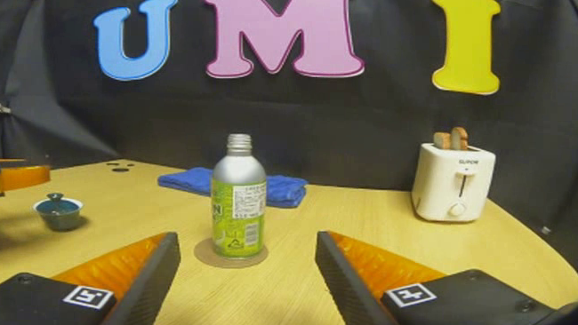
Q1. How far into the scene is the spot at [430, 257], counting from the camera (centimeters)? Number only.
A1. 31.1

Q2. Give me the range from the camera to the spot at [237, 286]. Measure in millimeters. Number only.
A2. 251

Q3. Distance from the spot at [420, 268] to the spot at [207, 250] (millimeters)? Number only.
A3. 279

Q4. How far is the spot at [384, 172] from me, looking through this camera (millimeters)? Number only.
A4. 629

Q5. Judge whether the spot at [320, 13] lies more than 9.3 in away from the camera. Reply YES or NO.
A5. YES

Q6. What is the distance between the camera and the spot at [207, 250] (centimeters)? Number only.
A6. 31.6

